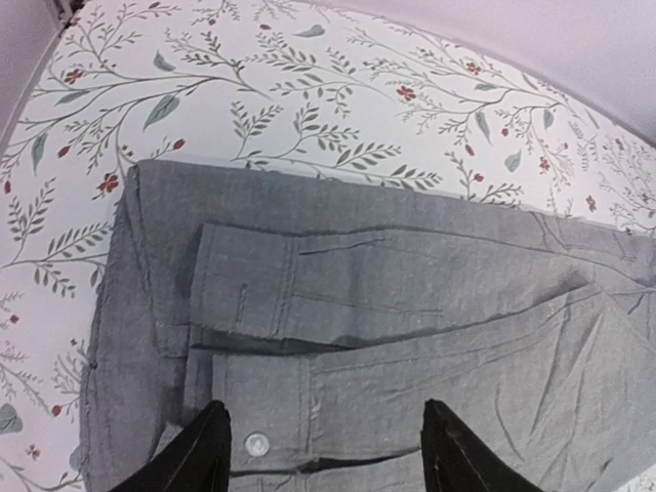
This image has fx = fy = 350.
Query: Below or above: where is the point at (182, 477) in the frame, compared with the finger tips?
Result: Below.
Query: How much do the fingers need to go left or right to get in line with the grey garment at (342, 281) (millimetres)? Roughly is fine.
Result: Right 9 millimeters.
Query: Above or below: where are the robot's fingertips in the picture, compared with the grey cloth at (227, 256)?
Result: Below.
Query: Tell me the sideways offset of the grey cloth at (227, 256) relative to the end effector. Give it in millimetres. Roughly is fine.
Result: Left 52 millimeters.
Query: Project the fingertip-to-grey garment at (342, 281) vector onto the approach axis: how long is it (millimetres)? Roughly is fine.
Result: 100 millimeters.
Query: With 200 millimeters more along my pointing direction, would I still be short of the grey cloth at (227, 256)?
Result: No.
